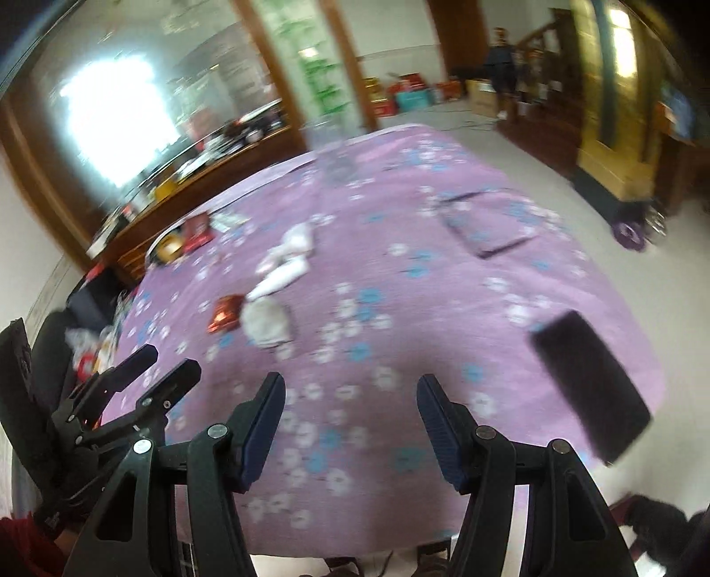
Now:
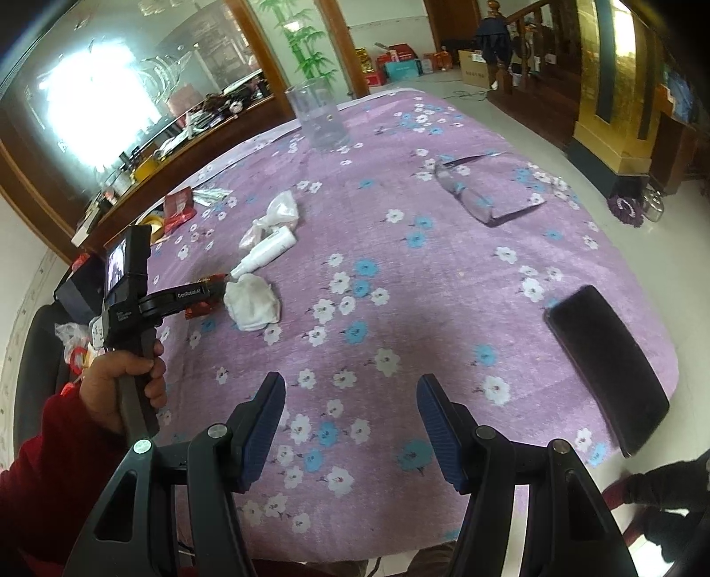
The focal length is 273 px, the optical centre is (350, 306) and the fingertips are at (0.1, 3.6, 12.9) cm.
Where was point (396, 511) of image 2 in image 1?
[391, 510]
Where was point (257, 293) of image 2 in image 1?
[271, 315]
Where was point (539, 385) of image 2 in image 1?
[521, 400]
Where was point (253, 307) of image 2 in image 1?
[267, 327]
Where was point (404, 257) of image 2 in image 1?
[405, 287]
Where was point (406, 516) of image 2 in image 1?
[399, 514]
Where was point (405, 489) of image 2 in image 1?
[399, 490]
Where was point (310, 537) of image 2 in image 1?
[309, 532]
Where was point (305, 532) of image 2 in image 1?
[305, 527]
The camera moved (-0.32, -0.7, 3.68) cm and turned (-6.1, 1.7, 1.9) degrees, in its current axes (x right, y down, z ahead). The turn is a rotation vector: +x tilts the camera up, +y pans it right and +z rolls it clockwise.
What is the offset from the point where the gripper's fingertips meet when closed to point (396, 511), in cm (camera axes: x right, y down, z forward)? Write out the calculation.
Same point in image 1: (391, 510)
Lens distortion: significant, but it mostly cancels in the depth
Corrected for the turn = (391, 510) rotated by (6.1, -1.7, -1.9) degrees = (386, 466)
Disparity in y = 466 - 511 = -45 px
Pixels from centre = 466 - 306 = 160 px
Depth = (focal length · move down - pixels from centre · move ahead) / disparity = (273 · (-0.7) - 160 · 3.68) / (-45) = (-191.1 - 588.8) / (-45) = -779.9 / (-45) = 17.3 cm
Right of the camera ≈ 3.8 cm
Down from the camera ≈ 16.7 cm
Offset = (right, down, depth) - fingertips = (3.8, 16.7, 17.3) - (0.1, 3.6, 12.9) = (3.7, 13.1, 4.4) cm
Is that point where the fingertips would close? no
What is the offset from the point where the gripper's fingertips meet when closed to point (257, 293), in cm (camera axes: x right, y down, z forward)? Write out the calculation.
Same point in image 1: (271, 315)
Lens distortion: small
Corrected for the turn = (271, 315) rotated by (6.1, -1.7, -1.9) degrees = (262, 289)
Disparity in x = 262 - 257 = 5 px, too small to triangulate
Depth ≈ 29.7 cm
Right of the camera ≈ -10.5 cm
Down from the camera ≈ -1.5 cm
Offset = (right, down, depth) - fingertips = (-10.5, -1.5, 29.7) - (0.1, 3.6, 12.9) = (-10.6, -5.1, 16.8) cm
Is that point where the fingertips would close? no
